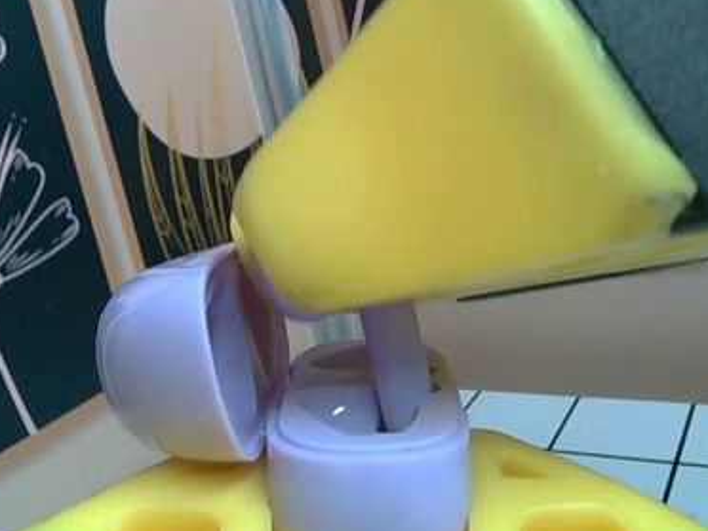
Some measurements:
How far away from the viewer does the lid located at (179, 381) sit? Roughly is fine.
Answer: Maybe 72 mm.
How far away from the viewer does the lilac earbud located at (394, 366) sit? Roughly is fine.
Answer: Maybe 76 mm.
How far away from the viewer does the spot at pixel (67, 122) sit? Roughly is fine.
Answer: Maybe 646 mm.
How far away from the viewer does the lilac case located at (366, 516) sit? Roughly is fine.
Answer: Maybe 68 mm.
